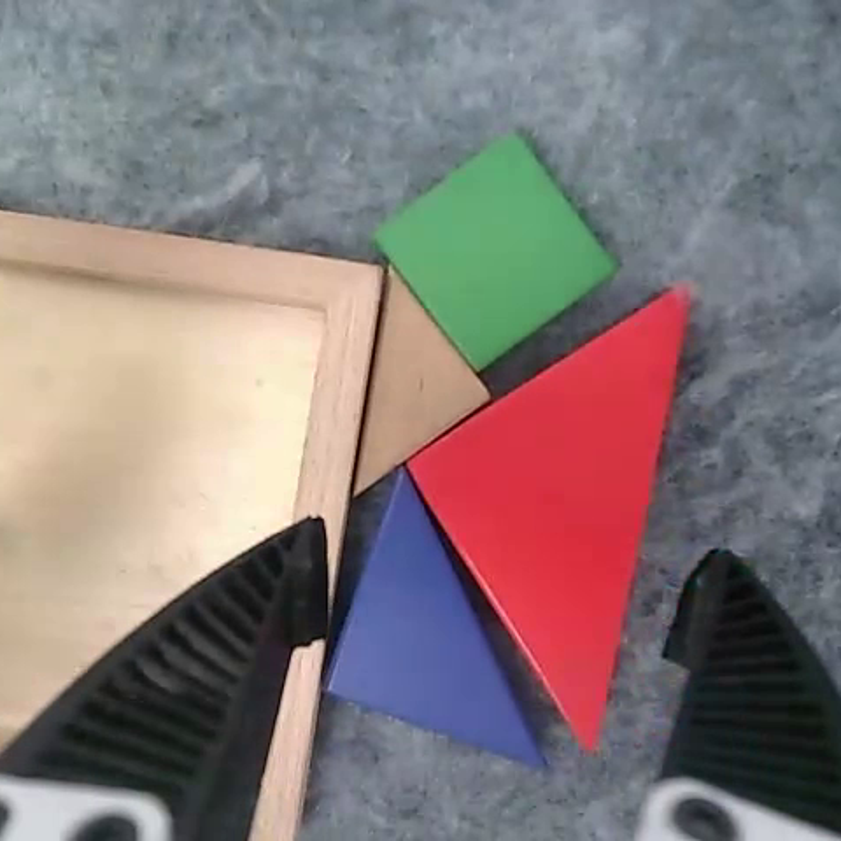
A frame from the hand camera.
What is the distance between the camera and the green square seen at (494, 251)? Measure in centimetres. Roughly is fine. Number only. 16
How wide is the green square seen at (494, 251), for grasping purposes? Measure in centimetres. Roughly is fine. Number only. 4
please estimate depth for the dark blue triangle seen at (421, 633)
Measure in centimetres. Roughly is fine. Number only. 16
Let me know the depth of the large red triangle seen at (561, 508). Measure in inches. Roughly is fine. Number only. 6
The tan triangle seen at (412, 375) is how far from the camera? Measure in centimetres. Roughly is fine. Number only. 17
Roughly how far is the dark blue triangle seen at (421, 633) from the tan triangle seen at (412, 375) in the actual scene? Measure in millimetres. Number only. 53
